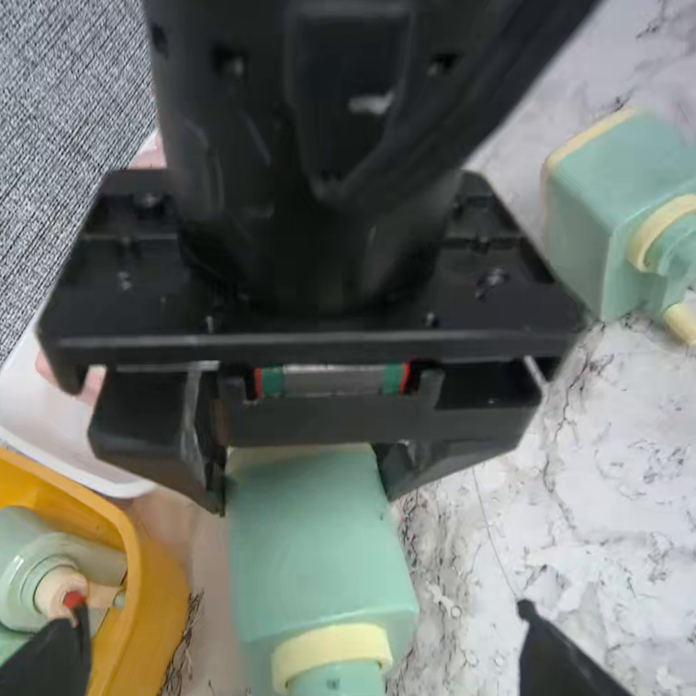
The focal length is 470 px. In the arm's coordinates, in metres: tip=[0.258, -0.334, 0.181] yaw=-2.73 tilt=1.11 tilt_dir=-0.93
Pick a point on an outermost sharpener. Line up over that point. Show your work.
Outermost sharpener: pixel (633, 188)
Where the gripper would land: (318, 648)
Error right in the picture ≈ 0.131 m
Error up in the picture ≈ 0.173 m
Picture right, in the arm's axes = (cos(yaw), sin(yaw)) = (cos(-2.73), sin(-2.73)) = (-0.916, -0.400)
Picture up, in the arm's axes = (-sin(yaw), cos(yaw)) = (0.400, -0.916)
Move = error right × picture right + error up × picture up = 0.131 × (-0.916, -0.400) + 0.173 × (0.400, -0.916) = (-0.051, -0.211) m
New position = tip + move = (0.258, -0.334) + (-0.051, -0.211) = (0.207, -0.545) m
Length of the move = √((-0.051)² + (-0.211)²) = 0.217 m
Lined up already (within 0.02 m)? 0.217 ≥ 0.02, so no
